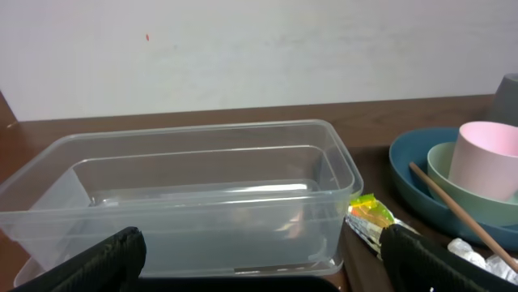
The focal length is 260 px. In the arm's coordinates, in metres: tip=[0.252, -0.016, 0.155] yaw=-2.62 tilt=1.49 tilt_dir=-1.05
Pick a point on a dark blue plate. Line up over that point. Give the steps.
Dark blue plate: at (410, 147)
Going straight down, the gripper lands: below the picture
Offset right in the picture ≈ 0.217 m
Offset up in the picture ≈ 0.266 m
Picture right, in the arm's axes = (cos(yaw), sin(yaw)) = (cos(-2.62), sin(-2.62)) = (-0.867, -0.498)
Picture up, in the arm's axes = (-sin(yaw), cos(yaw)) = (0.498, -0.867)
Move = offset right × picture right + offset up × picture up = 0.217 × (-0.867, -0.498) + 0.266 × (0.498, -0.867) = (-0.056, -0.339) m
Goal = tip + move = (0.252, -0.016) + (-0.056, -0.339) = (0.196, -0.355) m
Distance to move = √((-0.056)² + (-0.339)²) = 0.344 m
Already lined up (within 0.02 m)? 0.344 ≥ 0.02, so no
